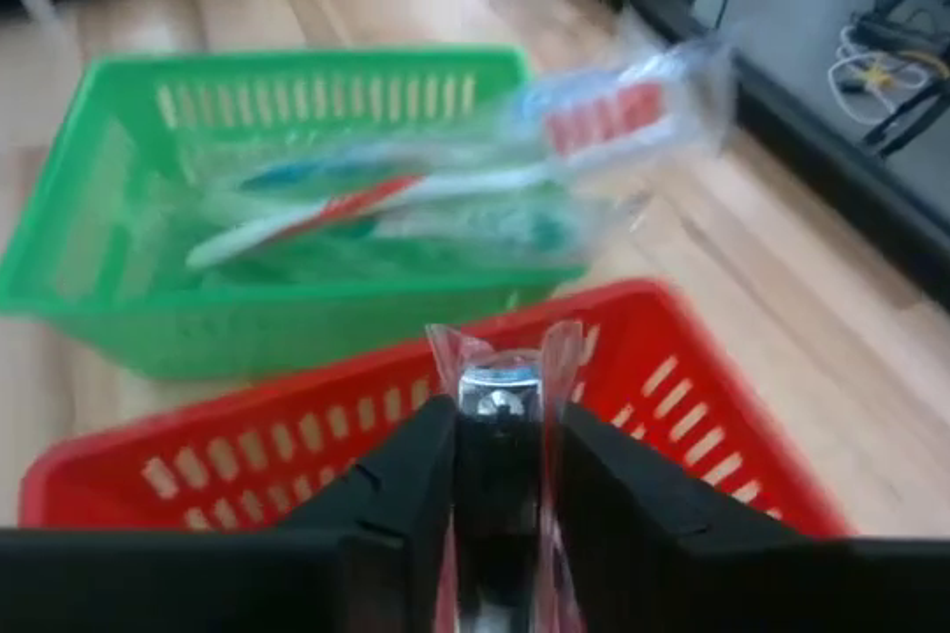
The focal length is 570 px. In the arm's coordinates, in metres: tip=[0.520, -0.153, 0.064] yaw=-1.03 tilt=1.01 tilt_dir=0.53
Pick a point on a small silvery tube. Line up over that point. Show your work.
Small silvery tube: at (500, 401)
Going straight down, the gripper lands at: (510, 416)
Error right in the image ≈ -0.003 m
Error up in the image ≈ -0.004 m
Image right, in the arm's axes = (cos(yaw), sin(yaw)) = (cos(-1.03), sin(-1.03)) = (0.515, -0.857)
Image up, in the arm's axes = (-sin(yaw), cos(yaw)) = (0.857, 0.515)
Move = error right × image right + error up × image up = -0.003 × (0.515, -0.857) + (-0.004) × (0.857, 0.515) = (-0.005, 0.001) m
Target = tip + move = (0.520, -0.153) + (-0.005, 0.001) = (0.515, -0.152) m
Distance to move = √((-0.005)² + 0.001²) = 0.005 m
Lined up to begin with (within 0.02 m)? 0.005 < 0.02, so yes
